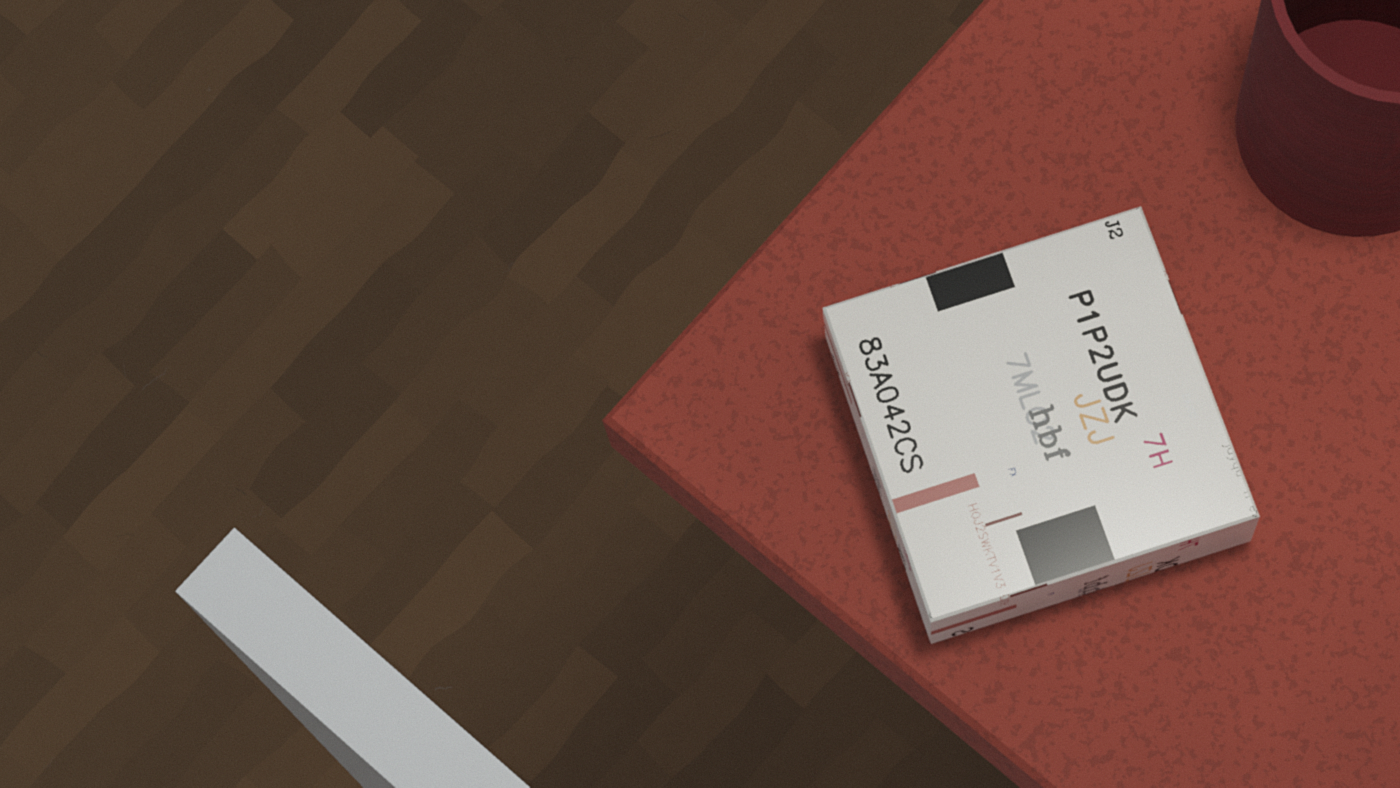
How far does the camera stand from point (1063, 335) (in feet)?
2.797

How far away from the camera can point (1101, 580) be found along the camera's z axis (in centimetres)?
84.8

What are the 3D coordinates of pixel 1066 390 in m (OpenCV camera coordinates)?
(0.098, -0.001, 0.848)

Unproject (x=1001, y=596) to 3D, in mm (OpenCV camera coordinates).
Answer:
(79, 53, 832)

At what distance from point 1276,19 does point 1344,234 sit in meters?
0.101

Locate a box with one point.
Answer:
(1038,424)

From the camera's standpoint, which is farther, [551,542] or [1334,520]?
[551,542]

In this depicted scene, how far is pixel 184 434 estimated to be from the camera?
5.223 ft

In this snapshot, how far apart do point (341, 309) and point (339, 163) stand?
0.080 m

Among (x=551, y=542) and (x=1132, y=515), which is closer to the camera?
(x=1132, y=515)

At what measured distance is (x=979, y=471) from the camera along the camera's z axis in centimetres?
84.3

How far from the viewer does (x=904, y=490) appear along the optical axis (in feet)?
2.765

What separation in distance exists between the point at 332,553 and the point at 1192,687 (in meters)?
0.785

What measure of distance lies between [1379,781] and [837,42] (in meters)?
0.850

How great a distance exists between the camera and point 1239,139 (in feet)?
2.918

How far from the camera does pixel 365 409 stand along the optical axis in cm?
158.9

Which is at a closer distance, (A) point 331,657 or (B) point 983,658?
(A) point 331,657

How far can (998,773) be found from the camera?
59.48 inches
